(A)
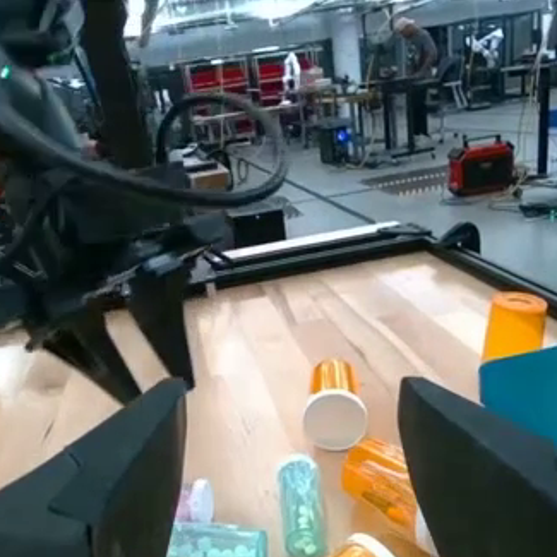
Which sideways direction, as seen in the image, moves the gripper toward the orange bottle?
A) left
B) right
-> B
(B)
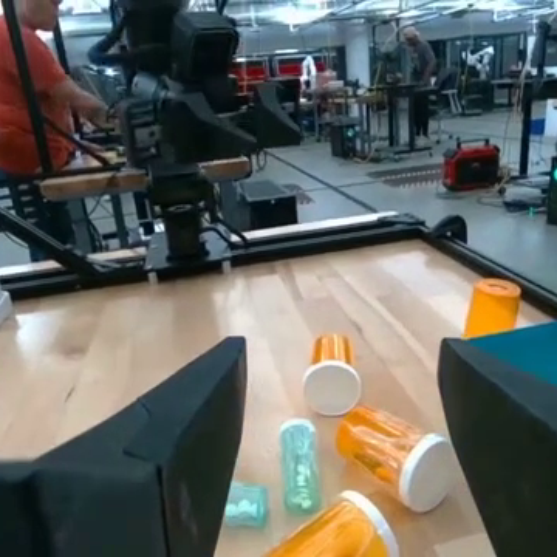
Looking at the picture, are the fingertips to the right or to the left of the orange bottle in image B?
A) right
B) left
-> B
